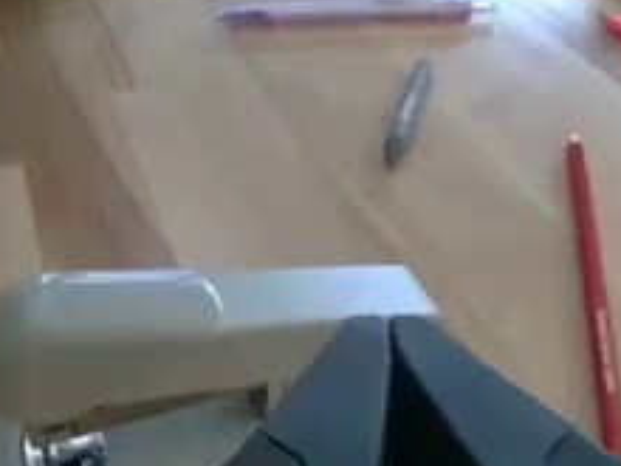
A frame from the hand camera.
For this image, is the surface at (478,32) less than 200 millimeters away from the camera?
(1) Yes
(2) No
(2) No
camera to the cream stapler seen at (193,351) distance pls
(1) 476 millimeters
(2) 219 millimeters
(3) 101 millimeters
(2) 219 millimeters
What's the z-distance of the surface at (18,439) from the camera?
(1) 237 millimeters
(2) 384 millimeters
(1) 237 millimeters
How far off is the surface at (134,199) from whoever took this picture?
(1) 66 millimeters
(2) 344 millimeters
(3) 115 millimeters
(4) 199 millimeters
(2) 344 millimeters
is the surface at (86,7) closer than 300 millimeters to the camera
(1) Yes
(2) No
(2) No
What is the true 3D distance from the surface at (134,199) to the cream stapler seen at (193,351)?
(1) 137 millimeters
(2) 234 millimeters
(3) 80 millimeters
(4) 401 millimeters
(1) 137 millimeters
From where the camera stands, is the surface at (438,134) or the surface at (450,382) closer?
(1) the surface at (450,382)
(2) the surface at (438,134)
(1) the surface at (450,382)
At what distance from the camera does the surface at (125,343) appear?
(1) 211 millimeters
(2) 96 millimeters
(1) 211 millimeters
